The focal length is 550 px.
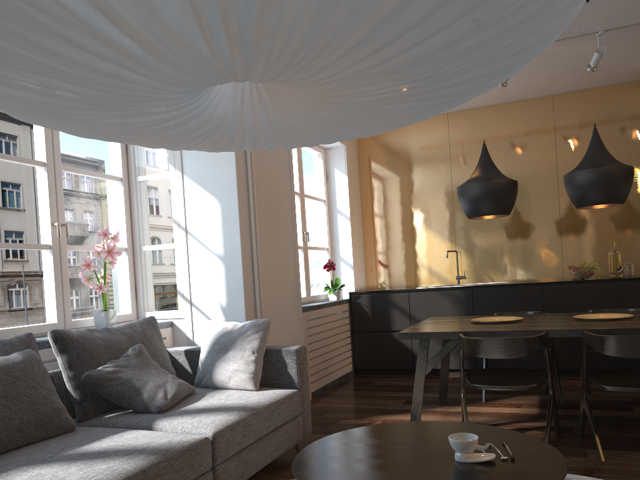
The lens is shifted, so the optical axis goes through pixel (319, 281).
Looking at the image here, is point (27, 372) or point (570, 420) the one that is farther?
point (570, 420)

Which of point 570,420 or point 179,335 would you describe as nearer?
point 570,420

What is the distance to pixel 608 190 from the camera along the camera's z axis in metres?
3.44

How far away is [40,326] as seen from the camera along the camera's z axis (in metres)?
3.43

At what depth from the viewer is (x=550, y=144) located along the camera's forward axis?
18.8 feet

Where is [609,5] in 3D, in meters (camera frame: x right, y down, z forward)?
(1.97, -1.88, 3.76)

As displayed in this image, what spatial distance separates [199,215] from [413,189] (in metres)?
3.03

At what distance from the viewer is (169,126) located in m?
1.32

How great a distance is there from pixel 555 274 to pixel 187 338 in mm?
3839

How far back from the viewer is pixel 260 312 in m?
4.06

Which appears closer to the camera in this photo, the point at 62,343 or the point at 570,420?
the point at 62,343

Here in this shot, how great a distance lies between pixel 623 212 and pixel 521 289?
1.38 meters

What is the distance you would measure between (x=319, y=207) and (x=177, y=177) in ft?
68.5

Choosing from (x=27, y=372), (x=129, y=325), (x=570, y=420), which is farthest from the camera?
(x=570, y=420)

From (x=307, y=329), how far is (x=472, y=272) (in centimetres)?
221

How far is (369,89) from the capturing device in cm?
113

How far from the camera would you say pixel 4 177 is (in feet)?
151

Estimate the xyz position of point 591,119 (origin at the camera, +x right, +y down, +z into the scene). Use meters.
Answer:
(2.74, -1.63, 5.57)

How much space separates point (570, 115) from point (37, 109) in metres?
5.63

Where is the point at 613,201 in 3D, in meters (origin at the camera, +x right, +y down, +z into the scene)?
(1.84, -0.50, 3.47)

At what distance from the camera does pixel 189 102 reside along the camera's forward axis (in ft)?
4.00

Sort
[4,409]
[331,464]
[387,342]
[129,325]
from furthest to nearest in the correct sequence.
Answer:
[387,342] → [129,325] → [4,409] → [331,464]

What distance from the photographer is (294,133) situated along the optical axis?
4.75ft
